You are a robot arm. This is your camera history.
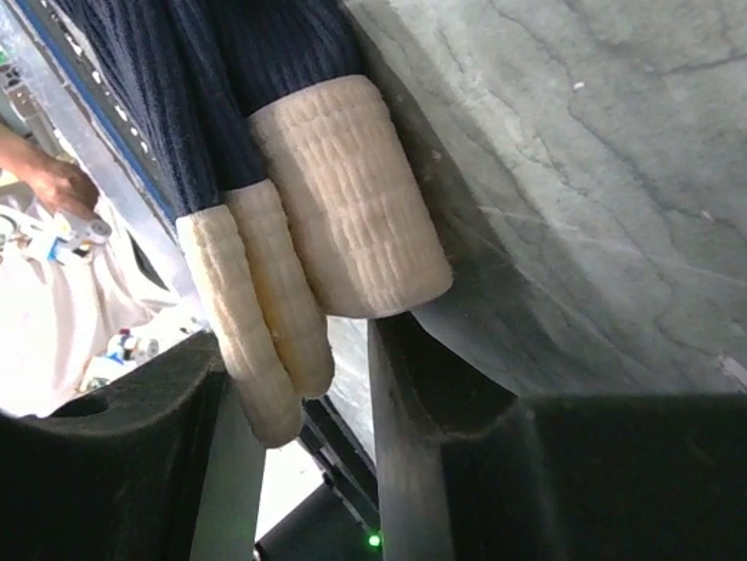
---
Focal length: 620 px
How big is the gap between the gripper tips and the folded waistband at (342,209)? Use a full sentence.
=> The straight-line distance between the gripper tips and the folded waistband at (342,209) is 6.4 centimeters.
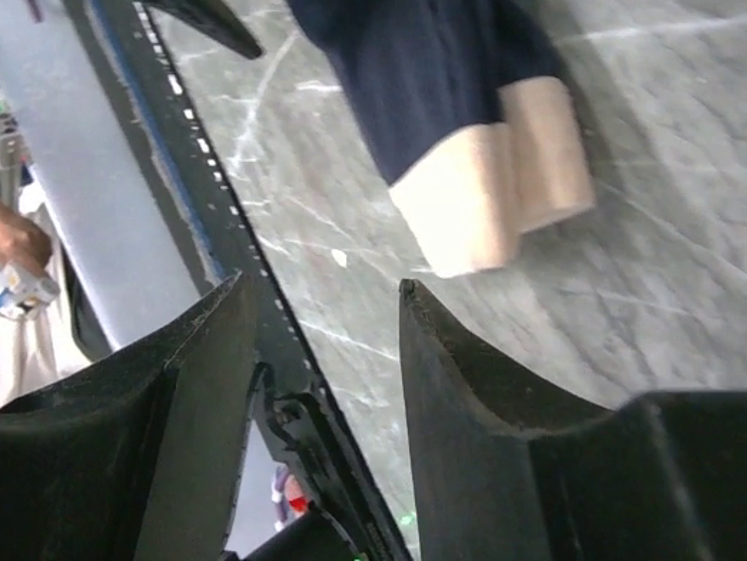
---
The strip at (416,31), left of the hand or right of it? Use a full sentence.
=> Horizontally, the strip at (416,31) is offset from the gripper to the right.
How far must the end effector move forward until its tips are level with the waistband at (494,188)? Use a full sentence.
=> Along where the gripper points, the separation between its tips and the waistband at (494,188) is 2.3 centimeters.
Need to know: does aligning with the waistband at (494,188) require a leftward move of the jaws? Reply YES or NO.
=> NO.
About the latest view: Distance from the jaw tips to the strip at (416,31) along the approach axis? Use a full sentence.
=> The strip at (416,31) lies ahead of the gripper tips, along the gripper axis, by 6.8 centimeters.
